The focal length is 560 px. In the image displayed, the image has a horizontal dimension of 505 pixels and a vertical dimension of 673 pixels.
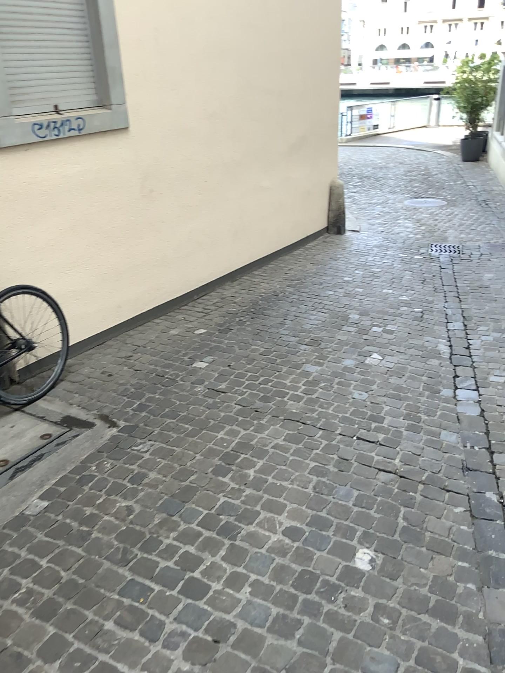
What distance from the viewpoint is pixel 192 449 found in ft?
9.09

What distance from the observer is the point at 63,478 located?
2.56 m

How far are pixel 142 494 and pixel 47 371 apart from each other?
1.38m

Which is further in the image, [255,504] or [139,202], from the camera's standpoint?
[139,202]

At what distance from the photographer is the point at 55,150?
339 cm

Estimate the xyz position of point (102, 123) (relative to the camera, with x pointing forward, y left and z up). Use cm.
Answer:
(368, 98, 135)

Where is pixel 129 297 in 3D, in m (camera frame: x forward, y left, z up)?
(4.25, 0.93, 0.24)

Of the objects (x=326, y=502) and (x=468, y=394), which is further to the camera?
(x=468, y=394)

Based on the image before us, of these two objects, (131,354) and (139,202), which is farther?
(139,202)

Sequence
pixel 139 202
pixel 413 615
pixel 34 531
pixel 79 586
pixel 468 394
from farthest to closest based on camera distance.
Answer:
pixel 139 202 > pixel 468 394 > pixel 34 531 > pixel 79 586 > pixel 413 615

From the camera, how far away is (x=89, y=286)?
152 inches

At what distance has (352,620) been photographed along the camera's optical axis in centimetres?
182

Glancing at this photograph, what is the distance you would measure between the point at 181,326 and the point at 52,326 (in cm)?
107

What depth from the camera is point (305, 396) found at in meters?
3.27

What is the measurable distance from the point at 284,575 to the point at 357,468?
751 mm

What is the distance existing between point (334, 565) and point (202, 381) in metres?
1.64

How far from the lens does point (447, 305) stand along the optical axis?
15.8 feet

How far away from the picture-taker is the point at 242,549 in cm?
213

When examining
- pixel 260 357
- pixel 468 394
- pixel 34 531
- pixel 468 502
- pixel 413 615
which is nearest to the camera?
pixel 413 615

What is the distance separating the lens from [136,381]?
3479 mm

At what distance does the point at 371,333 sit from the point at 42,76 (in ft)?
9.10

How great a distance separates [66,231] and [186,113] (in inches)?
61.9

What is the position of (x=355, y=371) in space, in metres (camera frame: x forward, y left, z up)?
(3.61, -0.67, -0.27)
